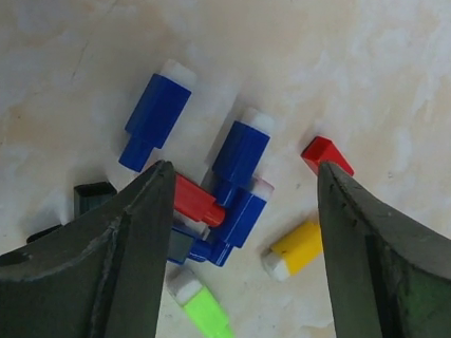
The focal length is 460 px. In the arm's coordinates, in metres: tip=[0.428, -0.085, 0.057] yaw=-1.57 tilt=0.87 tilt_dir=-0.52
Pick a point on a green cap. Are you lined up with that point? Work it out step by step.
Green cap: pixel (202, 307)
Going straight down, the gripper lands at: (193, 151)
Offset right in the picture ≈ 0.000 m
Offset up in the picture ≈ -0.064 m
Picture right, in the arm's axes = (cos(yaw), sin(yaw)) = (cos(-1.57), sin(-1.57)) = (0.001, -1.000)
Picture up, in the arm's axes = (-sin(yaw), cos(yaw)) = (1.000, 0.001)
Move = offset right · picture right + offset up · picture up = 0.000 · (0.001, -1.000) + (-0.064) · (1.000, 0.001) = (-0.064, 0.000) m
Target = tip + move = (0.428, -0.085) + (-0.064, 0.000) = (0.364, -0.085) m
Distance to move = √((-0.064)² + 0.000²) = 0.064 m
Lined up (within 0.02 m)? 0.064 ≥ 0.02, so no
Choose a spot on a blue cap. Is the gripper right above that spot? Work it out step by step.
Blue cap: pixel (154, 114)
Going straight down, the gripper lands at: (193, 151)
Offset right in the picture ≈ -0.020 m
Offset up in the picture ≈ 0.018 m
Picture right, in the arm's axes = (cos(yaw), sin(yaw)) = (cos(-1.57), sin(-1.57)) = (0.001, -1.000)
Picture up, in the arm's axes = (-sin(yaw), cos(yaw)) = (1.000, 0.001)
Move = offset right · picture right + offset up · picture up = -0.020 · (0.001, -1.000) + 0.018 · (1.000, 0.001) = (0.018, 0.020) m
Target = tip + move = (0.428, -0.085) + (0.018, 0.020) = (0.446, -0.065) m
Distance to move = √(0.018² + 0.020²) = 0.027 m
Lined up (within 0.02 m)? 0.027 ≥ 0.02, so no
